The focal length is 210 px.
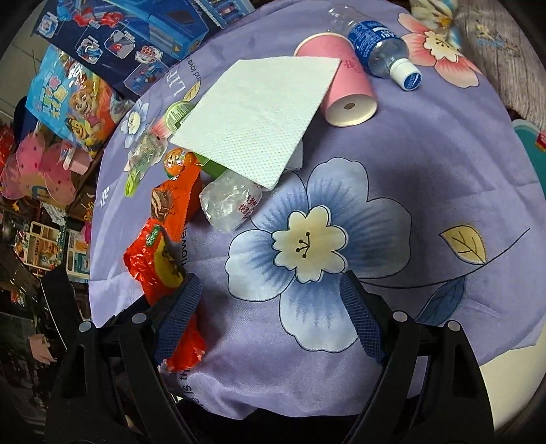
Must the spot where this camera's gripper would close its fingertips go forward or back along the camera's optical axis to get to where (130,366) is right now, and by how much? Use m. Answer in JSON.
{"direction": "back", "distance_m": 0.086}

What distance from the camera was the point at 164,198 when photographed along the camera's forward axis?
0.636 ft

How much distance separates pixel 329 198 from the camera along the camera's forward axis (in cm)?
17.5

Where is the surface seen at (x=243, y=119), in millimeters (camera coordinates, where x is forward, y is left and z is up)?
(162, 22, 85)

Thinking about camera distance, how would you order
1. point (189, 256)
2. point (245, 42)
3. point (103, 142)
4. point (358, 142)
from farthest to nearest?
point (103, 142), point (245, 42), point (189, 256), point (358, 142)

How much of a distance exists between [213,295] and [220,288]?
1.1 centimetres

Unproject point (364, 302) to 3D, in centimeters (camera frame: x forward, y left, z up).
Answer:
(8.2, -4.2, -3.7)

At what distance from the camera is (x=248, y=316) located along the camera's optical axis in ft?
0.581

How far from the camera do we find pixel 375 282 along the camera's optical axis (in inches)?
5.49

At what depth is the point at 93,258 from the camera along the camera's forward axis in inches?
14.79

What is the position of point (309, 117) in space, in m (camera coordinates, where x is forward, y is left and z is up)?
(0.141, -0.029, 0.076)

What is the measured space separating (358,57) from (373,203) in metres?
0.163

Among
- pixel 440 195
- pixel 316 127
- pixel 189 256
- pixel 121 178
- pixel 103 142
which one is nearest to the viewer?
pixel 440 195

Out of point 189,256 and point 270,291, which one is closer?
point 270,291

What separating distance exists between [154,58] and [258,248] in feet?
1.708

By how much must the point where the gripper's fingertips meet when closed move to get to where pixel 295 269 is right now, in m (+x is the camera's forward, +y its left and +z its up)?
(0.043, -0.020, -0.005)

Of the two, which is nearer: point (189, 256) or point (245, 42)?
point (189, 256)

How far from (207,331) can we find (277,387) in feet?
0.303

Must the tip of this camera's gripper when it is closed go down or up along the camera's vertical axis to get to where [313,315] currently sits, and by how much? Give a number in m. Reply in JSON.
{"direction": "down", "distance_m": 0.041}

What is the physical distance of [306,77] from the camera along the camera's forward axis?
148mm

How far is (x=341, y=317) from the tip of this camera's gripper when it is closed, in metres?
0.069

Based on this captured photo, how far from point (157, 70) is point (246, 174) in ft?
1.620

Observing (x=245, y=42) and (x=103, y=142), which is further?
(x=103, y=142)

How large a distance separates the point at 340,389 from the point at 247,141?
0.700 ft

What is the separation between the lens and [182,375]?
171 millimetres

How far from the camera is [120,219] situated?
13.45 inches

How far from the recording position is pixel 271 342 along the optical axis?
0.161 meters
